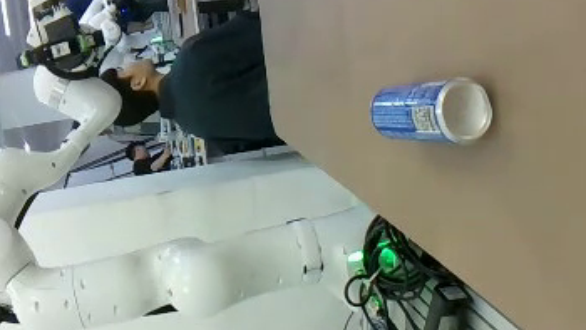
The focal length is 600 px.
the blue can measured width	4.7 cm
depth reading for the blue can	45.5 cm
